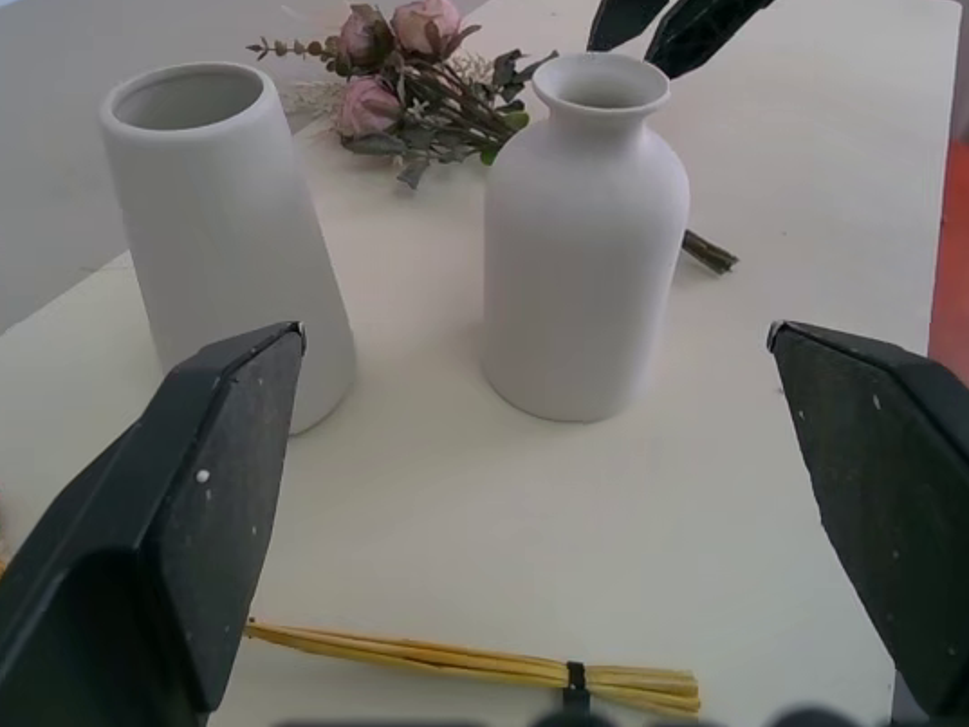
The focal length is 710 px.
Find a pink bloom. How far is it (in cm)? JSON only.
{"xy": [433, 9], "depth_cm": 43.0}
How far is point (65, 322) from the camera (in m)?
0.351
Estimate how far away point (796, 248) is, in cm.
39.4
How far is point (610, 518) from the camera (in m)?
0.272
